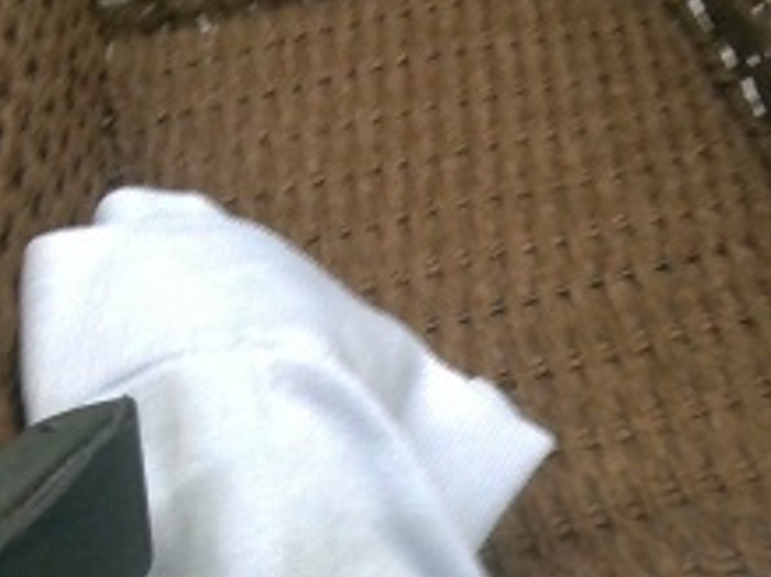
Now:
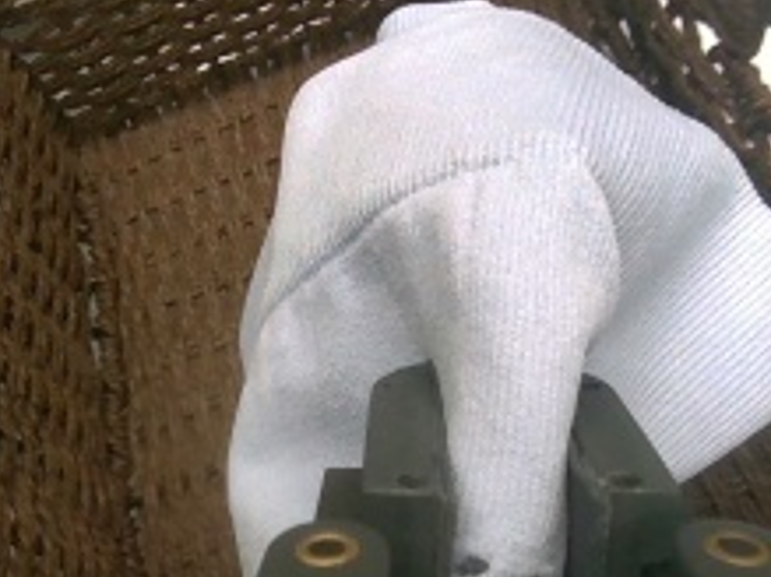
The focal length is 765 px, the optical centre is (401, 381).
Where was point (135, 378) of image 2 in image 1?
hidden
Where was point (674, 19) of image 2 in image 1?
out of view
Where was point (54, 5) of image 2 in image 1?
out of view
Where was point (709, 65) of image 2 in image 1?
out of view
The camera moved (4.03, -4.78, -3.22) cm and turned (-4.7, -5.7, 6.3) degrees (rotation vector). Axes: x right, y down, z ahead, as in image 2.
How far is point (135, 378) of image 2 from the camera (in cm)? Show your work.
In image 1: hidden, so can't triangulate
Depth ≈ 29.8 cm
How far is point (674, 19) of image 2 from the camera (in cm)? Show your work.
In image 1: out of view, so can't triangulate
Depth ≈ 27.6 cm
